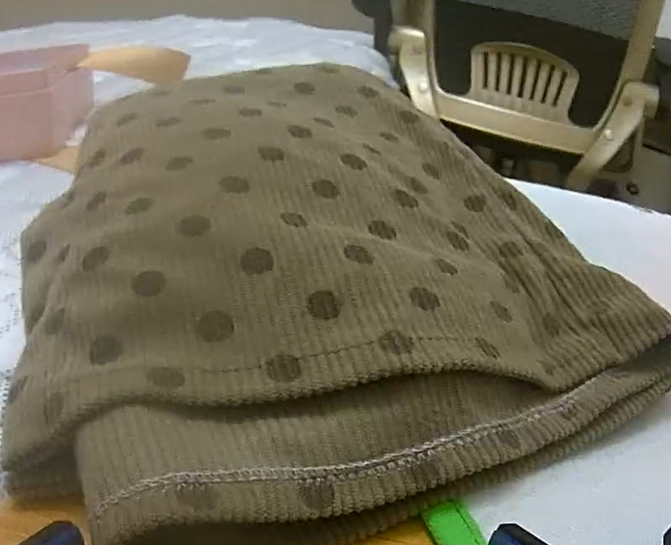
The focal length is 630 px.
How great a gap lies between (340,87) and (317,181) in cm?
9.4

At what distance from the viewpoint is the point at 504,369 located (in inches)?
7.19

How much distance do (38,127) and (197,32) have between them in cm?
81.4

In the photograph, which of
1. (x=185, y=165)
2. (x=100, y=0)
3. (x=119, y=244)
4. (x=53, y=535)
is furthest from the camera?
(x=100, y=0)

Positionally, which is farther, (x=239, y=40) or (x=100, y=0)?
(x=100, y=0)

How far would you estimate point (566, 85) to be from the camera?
1.051 metres

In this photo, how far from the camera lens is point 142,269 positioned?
0.182m

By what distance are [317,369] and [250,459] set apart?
3.2 centimetres

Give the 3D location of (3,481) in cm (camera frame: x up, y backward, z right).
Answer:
(-6.3, -17.1, -10.5)

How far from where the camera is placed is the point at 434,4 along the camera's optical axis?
1083 mm

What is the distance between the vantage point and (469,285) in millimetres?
210

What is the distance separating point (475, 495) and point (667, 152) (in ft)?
6.260

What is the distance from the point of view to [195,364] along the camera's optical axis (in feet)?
0.539

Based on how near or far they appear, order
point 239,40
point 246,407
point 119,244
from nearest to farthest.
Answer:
point 246,407
point 119,244
point 239,40

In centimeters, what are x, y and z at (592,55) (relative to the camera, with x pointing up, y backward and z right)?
(40.6, -102.5, 46.3)

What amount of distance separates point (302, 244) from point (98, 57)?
1.347ft

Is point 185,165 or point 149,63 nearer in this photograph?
point 185,165

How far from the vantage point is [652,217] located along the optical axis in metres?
0.368

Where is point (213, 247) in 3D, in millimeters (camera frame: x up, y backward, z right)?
(8, -188, -37)

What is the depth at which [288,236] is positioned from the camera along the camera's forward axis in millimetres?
195

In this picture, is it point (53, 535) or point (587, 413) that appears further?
point (587, 413)

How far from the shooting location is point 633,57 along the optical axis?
1.000m

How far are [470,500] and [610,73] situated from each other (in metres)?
1.072
